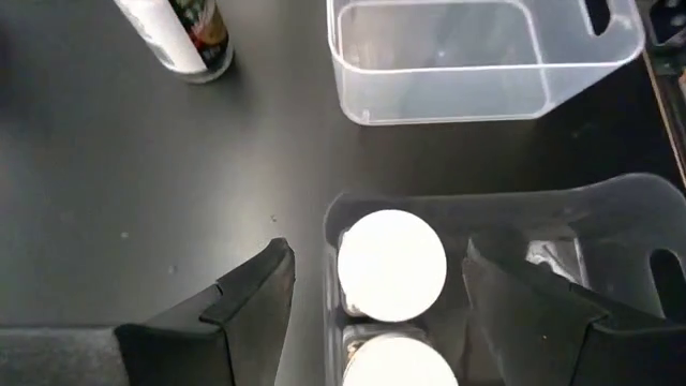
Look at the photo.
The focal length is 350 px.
(1) How far does the white-capped jar at x=391, y=264 lie from the point of view of this shot, in millimeters? No need to be exact.
Solution: About 144 mm.
(2) Please tell me the depth of the point at x=390, y=121 as seen from the camera. (Unit: millimeters) No need to be exact.
Solution: About 286 mm.
(3) how far is the point at x=453, y=329 from the white-capped jar at x=391, y=264 in real life
(Unit: millimeters) No need to be exact.
Solution: About 137 mm.
(4) Q: distance between the point at x=548, y=32 and the point at x=598, y=72, in millimeters? No need to be exact.
Solution: About 83 mm.
(5) From the camera, how far is the point at x=160, y=85, in millimeters? No need to be exact.
Solution: About 295 mm.
